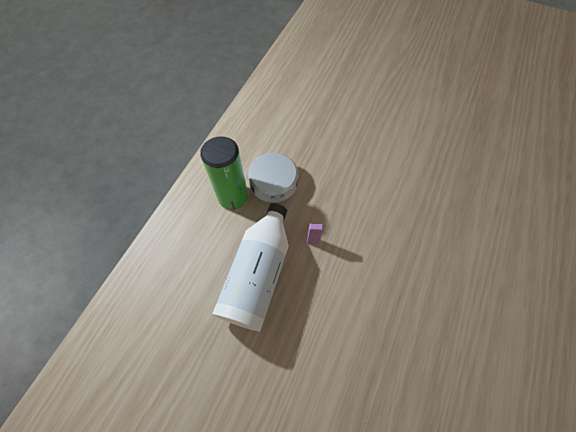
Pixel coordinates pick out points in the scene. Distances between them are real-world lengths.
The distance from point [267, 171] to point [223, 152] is 118 millimetres.
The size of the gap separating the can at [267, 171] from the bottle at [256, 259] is 22 millimetres.
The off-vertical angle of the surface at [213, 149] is 90 deg.
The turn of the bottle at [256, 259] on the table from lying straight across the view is 72 deg.
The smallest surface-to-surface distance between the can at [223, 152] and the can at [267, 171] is 7 millimetres.
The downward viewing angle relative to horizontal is 65 deg.
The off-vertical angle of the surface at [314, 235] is 0 deg.
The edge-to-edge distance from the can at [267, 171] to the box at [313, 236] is 78 millimetres.
